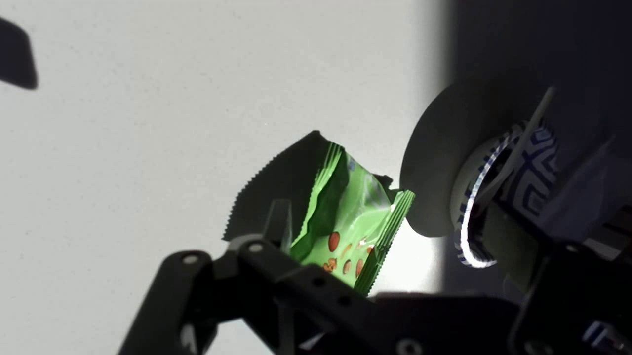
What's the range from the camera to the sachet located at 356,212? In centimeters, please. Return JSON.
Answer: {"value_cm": 23.8}
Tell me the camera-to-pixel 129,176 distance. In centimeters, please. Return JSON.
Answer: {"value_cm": 17.5}
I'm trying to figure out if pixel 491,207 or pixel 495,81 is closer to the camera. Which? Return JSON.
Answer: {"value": "pixel 491,207"}
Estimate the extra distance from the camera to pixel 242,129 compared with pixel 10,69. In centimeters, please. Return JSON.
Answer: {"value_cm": 6.2}
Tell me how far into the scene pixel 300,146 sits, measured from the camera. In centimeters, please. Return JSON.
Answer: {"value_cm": 22.6}
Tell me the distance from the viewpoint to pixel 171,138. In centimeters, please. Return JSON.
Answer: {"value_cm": 18.0}
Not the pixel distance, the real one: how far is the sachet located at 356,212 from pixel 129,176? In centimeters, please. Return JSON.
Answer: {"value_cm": 13.4}
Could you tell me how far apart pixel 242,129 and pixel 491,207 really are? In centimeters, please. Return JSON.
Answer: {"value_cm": 13.0}
